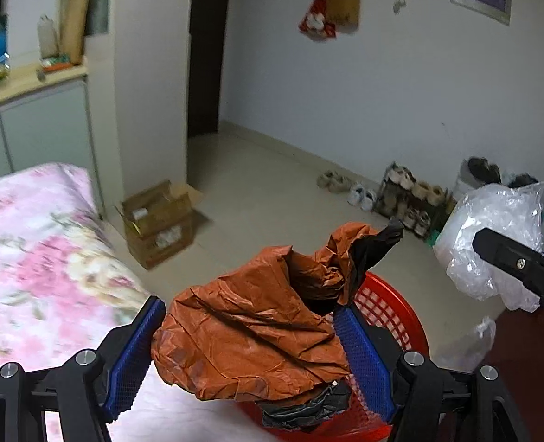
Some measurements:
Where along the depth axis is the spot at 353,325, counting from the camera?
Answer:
I'd estimate 9.0 cm.
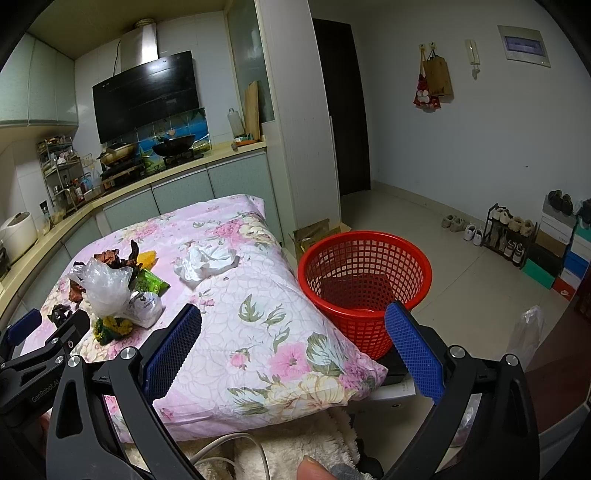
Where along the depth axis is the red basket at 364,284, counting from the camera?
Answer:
I'd estimate 45.1 cm.
